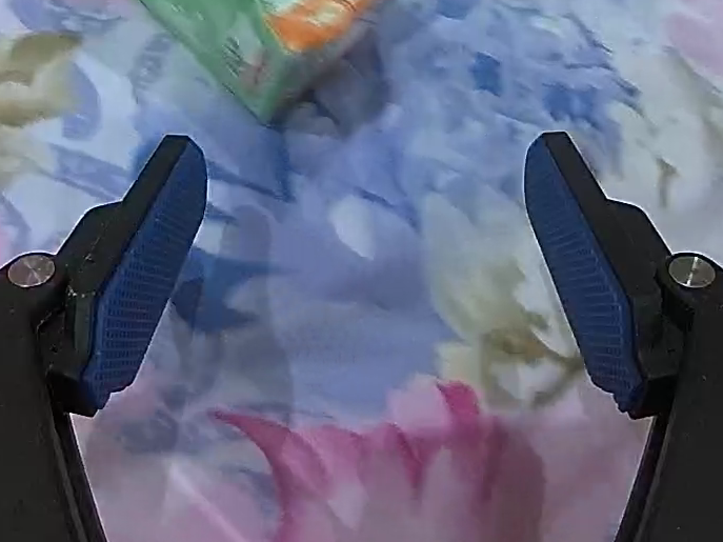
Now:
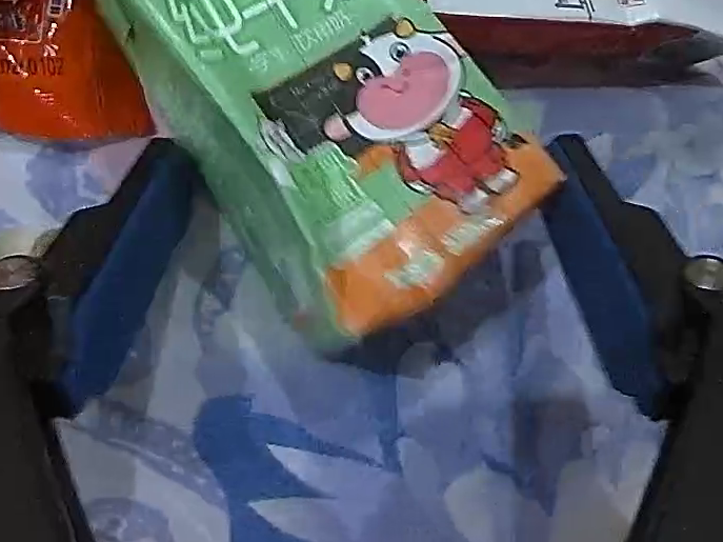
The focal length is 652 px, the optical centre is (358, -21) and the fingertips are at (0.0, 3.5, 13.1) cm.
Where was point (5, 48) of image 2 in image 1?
out of view
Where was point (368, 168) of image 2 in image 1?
out of view
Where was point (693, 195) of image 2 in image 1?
[516, 20]
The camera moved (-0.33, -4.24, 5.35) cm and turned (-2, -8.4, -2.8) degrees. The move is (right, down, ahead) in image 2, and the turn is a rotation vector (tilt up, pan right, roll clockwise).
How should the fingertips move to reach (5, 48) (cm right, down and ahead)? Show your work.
Match in image 1: out of view, so can't triangulate
Depth by eye: about 11.1 cm
Right of the camera: about -6.7 cm
Down from the camera: about 1.3 cm
Offset = (right, down, depth) - fingertips = (-6.7, 1.3, 11.1) - (0.0, 3.5, 13.1) = (-6.7, -2.2, -2.0) cm
Between the fingers? no
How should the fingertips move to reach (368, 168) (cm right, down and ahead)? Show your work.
Match in image 1: out of view, so can't triangulate
Depth by eye: about 9.4 cm
Right of the camera = (x - centre x) * depth / focal length = (368 - 358) * 9.4 / 652 = 0.1 cm
Down from the camera = (y - centre y) * depth / focal length = (168 - (-21)) * 9.4 / 652 = 2.7 cm
Offset = (right, down, depth) - fingertips = (0.1, 2.7, 9.4) - (0.0, 3.5, 13.1) = (0.1, -0.8, -3.7) cm
Between the fingers? maybe
